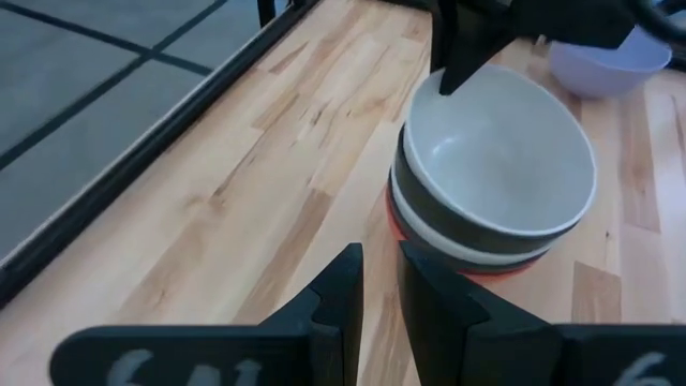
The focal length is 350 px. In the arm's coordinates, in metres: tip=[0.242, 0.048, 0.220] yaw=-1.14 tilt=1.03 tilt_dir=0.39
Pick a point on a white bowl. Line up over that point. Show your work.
White bowl: pixel (498, 150)
Where the gripper would land: below the image
Offset right in the image ≈ 0.134 m
Offset up in the image ≈ 0.171 m
Image right, in the arm's axes = (cos(yaw), sin(yaw)) = (cos(-1.14), sin(-1.14)) = (0.418, -0.909)
Image up, in the arm's axes = (-sin(yaw), cos(yaw)) = (0.909, 0.418)
Move = offset right × image right + offset up × image up = 0.134 × (0.418, -0.909) + 0.171 × (0.909, 0.418) = (0.211, -0.050) m
Goal = tip + move = (0.242, 0.048) + (0.211, -0.050) = (0.453, -0.002) m
Length of the move = √(0.211² + (-0.050)²) = 0.217 m
Lined up to begin with (within 0.02 m)? 0.217 ≥ 0.02, so no
